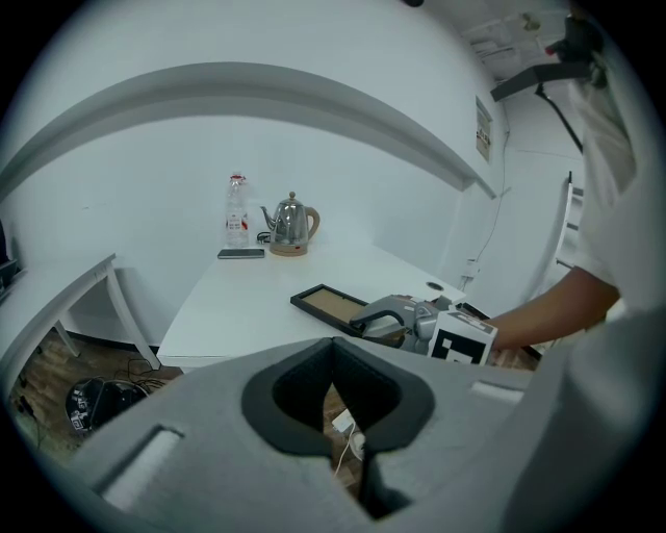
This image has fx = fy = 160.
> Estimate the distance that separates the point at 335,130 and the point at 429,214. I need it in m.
0.82 m
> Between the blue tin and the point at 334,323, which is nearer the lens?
No blue tin in view
